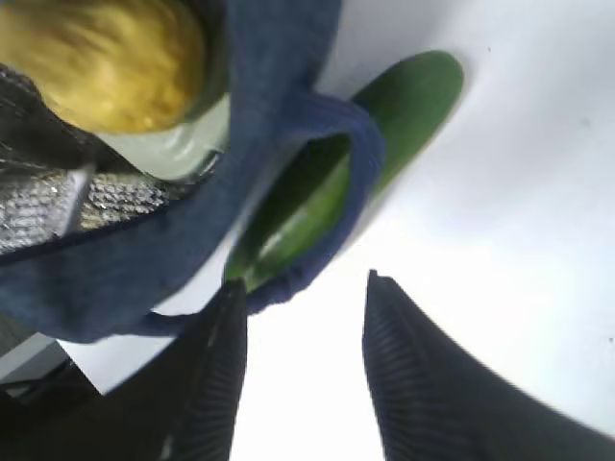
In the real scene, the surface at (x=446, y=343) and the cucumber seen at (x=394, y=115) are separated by 17.0 centimetres, point to point.
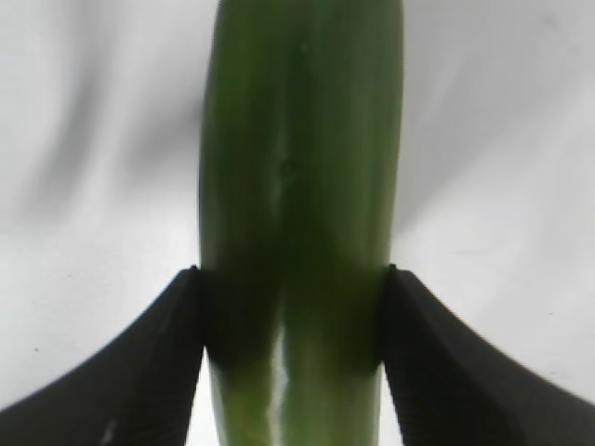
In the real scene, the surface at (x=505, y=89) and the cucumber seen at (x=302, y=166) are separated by 8.9 centimetres, point to point.
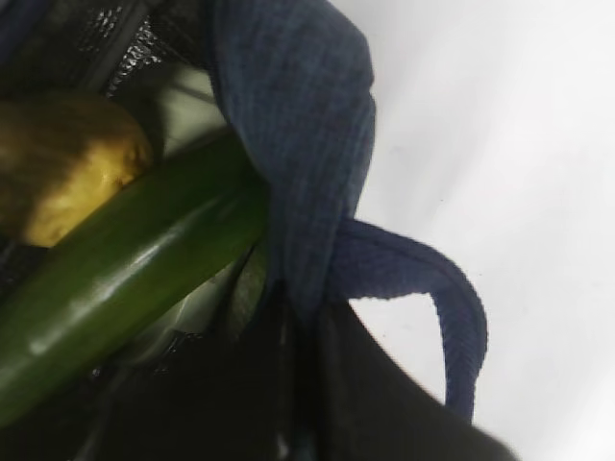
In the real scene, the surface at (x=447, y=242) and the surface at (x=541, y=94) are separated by 12.5 centimetres, point to point.
